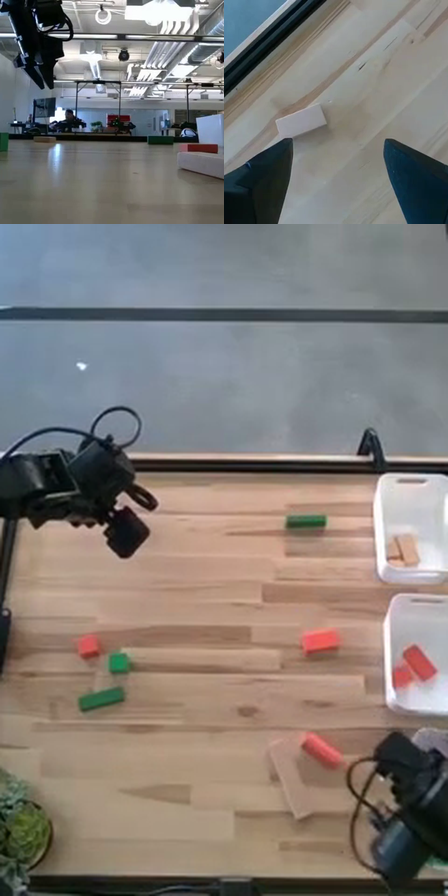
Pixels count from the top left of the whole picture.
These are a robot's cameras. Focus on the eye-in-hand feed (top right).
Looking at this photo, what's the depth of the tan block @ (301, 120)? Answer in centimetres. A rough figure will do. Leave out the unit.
25

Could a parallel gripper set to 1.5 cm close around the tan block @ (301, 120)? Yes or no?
no

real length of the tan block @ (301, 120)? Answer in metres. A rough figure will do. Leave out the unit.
0.06

